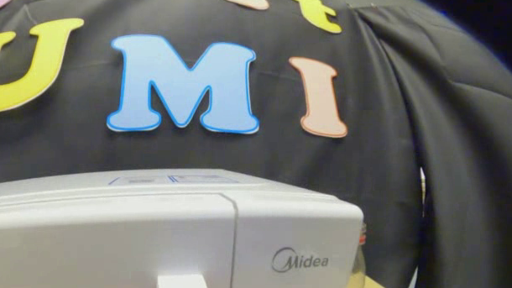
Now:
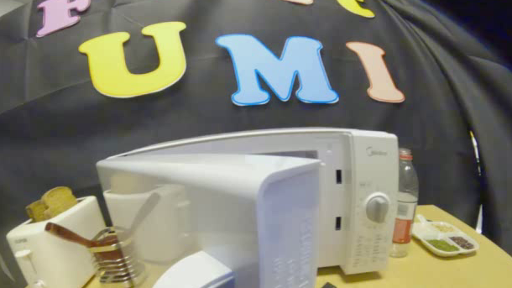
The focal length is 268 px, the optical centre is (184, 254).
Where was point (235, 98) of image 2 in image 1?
[111, 120]
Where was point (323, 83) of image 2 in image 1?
[242, 105]
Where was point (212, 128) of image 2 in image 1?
[65, 164]
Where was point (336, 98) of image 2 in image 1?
[255, 127]
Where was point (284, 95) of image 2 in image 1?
[182, 118]
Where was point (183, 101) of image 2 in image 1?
[46, 122]
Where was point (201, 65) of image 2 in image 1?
[84, 74]
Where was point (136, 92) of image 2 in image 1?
out of view
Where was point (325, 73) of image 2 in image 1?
[248, 92]
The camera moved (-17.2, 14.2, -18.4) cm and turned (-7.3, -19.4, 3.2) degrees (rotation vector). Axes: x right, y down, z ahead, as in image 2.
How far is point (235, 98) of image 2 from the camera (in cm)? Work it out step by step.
In image 1: (111, 120)
Lens distortion: too large to triangulate
Depth ≈ 69.4 cm
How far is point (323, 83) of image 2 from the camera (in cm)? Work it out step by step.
In image 1: (242, 105)
Lens distortion: too large to triangulate
Depth ≈ 62.2 cm
